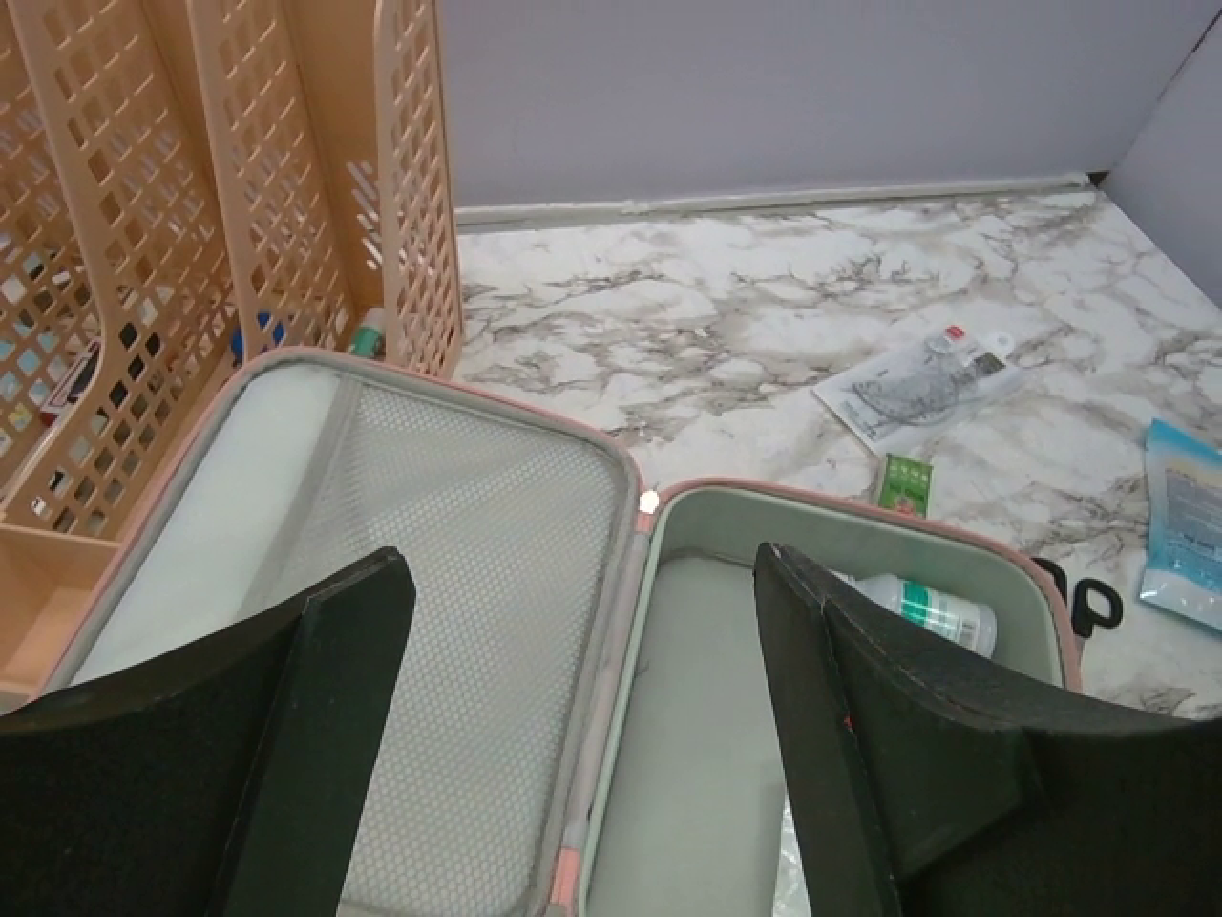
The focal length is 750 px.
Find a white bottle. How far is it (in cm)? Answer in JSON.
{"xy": [957, 619], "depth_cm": 41.6}
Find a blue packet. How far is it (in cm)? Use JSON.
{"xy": [1180, 581], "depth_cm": 49.7}
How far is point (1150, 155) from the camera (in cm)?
79.0
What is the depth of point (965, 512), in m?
0.53
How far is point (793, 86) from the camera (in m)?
0.66
